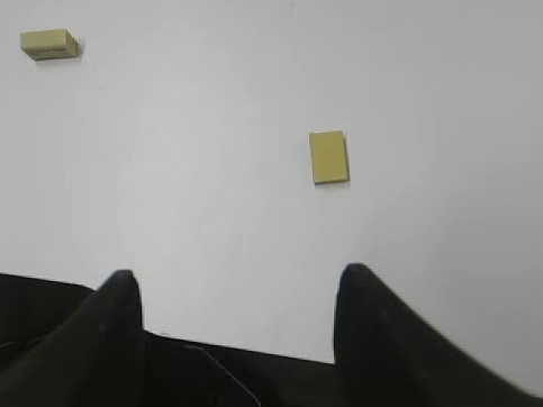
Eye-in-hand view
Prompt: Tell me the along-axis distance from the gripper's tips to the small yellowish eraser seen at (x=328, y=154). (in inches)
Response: 8.7 in.

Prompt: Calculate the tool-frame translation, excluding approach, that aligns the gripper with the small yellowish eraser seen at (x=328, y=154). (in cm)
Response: 5.9 cm to the right / 4.6 cm down.

